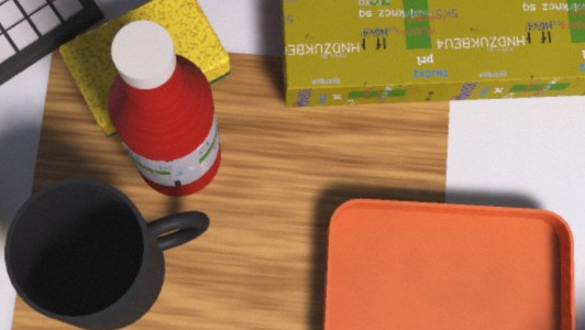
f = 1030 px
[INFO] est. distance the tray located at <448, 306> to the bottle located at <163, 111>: 0.26 m
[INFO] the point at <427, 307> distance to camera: 0.70 m
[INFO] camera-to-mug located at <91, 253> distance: 0.70 m
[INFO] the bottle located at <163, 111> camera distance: 0.55 m
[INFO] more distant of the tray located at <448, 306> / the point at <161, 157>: the tray located at <448, 306>
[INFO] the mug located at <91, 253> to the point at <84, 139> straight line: 0.08 m
